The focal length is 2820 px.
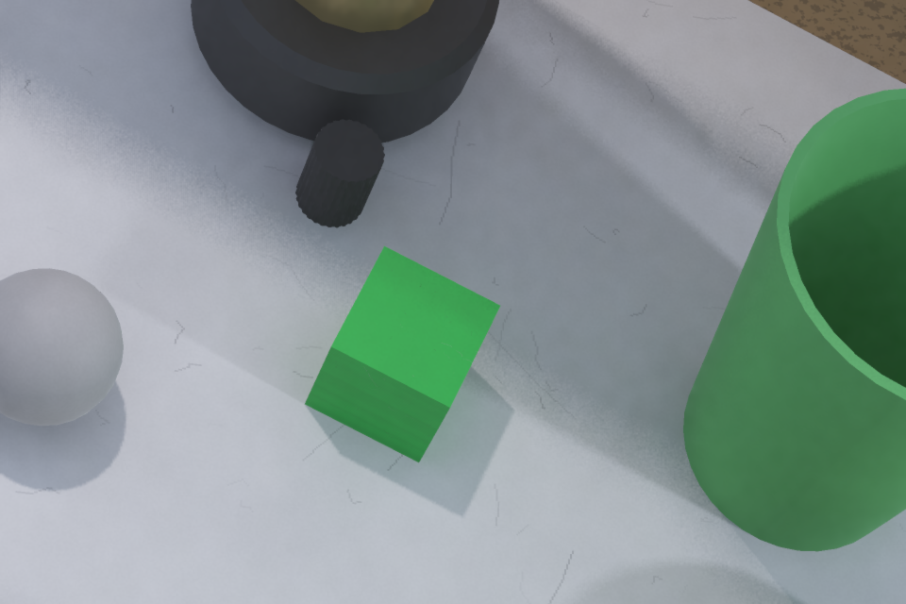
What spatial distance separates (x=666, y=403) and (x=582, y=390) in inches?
0.94

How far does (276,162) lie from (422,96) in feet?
0.147

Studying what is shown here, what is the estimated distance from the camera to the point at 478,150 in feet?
2.611

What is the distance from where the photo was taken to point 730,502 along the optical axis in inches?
29.62

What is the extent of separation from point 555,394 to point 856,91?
0.483 ft

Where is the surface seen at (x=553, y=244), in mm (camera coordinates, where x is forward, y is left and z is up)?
(787, -28, 16)

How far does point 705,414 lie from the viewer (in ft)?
2.443

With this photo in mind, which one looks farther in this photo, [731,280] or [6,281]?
[731,280]

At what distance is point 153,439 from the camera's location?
0.729 m

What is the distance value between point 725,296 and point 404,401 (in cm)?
11.7

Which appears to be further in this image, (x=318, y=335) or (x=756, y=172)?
(x=756, y=172)

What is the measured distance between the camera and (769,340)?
68.6 centimetres

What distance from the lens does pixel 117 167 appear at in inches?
30.10

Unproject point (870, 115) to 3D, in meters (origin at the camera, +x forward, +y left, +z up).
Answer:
(0.699, -0.104, 0.046)

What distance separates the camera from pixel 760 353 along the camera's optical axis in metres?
0.694

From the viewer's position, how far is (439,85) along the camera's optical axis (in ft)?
2.523

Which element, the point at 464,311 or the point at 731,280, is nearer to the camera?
the point at 464,311
